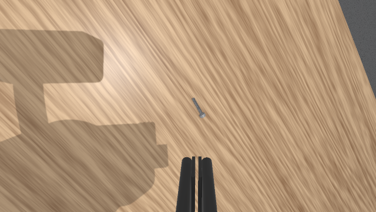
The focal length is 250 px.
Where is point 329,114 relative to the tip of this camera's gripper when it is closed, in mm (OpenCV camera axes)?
(168, -25, 177)

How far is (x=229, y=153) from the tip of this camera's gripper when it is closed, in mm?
143

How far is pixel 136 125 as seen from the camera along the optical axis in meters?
0.225

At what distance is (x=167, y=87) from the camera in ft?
0.754

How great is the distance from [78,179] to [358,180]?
35.5cm

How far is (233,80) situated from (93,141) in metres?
0.144

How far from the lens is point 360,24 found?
1.132 m

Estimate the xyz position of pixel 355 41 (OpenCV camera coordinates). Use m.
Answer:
(0.763, -0.293, 1.138)

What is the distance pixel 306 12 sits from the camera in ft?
0.885

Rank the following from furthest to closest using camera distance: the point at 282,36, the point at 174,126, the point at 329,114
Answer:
the point at 329,114
the point at 282,36
the point at 174,126

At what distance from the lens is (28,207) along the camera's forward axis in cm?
20.5

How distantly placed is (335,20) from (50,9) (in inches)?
11.38

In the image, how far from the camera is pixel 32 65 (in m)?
0.190

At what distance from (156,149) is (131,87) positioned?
0.206 ft

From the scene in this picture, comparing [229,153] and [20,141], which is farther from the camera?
[229,153]

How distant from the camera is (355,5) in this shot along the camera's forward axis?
110.3cm

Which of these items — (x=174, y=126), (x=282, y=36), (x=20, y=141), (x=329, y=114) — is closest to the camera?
(x=20, y=141)

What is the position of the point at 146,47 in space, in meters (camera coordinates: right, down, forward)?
(-0.036, -0.050, 0.218)

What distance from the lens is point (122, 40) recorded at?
0.210 meters

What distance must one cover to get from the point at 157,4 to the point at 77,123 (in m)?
0.121

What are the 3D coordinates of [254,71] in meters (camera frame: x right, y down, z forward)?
(0.070, -0.035, 0.259)

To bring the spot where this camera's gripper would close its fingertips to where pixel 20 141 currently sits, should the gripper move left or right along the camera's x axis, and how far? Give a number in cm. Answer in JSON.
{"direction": "left", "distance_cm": 13.5}

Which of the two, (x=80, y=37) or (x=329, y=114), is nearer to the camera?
(x=80, y=37)

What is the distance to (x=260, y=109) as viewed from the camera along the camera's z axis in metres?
0.269

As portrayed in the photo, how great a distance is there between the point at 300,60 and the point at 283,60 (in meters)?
0.022

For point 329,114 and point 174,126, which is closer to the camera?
point 174,126
